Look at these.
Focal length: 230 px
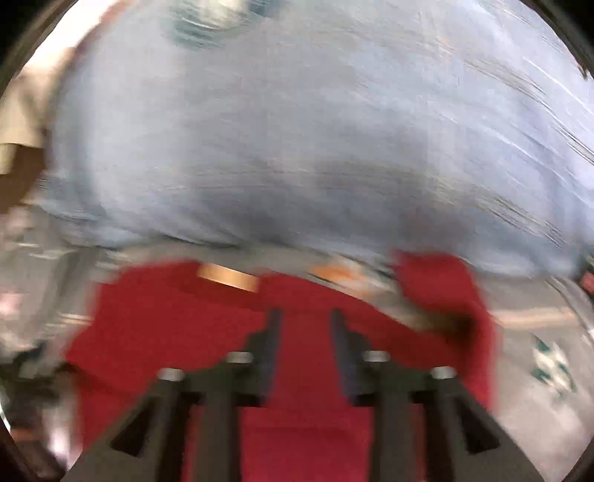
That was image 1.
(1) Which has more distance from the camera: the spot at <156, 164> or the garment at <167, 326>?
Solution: The spot at <156, 164>.
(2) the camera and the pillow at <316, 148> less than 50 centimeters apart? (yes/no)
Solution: Yes.
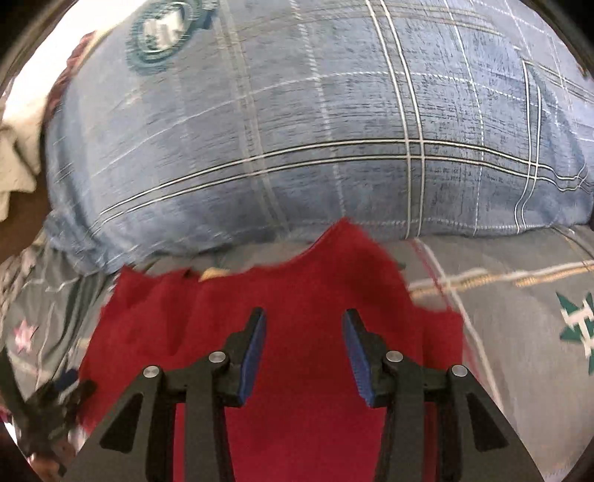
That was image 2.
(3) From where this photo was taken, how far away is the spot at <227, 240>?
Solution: 29.0 centimeters.
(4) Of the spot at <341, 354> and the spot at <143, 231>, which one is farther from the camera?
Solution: The spot at <143, 231>.
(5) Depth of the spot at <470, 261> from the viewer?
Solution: 18.0 centimeters.
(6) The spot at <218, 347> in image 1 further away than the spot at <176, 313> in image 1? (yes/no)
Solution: No.
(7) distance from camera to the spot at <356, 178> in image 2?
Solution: 20.7 centimeters.
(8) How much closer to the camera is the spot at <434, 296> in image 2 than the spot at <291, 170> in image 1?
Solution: 5.5 centimeters.
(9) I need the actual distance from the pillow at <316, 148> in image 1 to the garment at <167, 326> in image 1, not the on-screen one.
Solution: 22.9 centimeters.
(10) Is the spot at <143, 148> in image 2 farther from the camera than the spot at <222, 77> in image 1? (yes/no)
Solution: Yes.
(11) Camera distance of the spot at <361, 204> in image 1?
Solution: 23.1 centimeters.
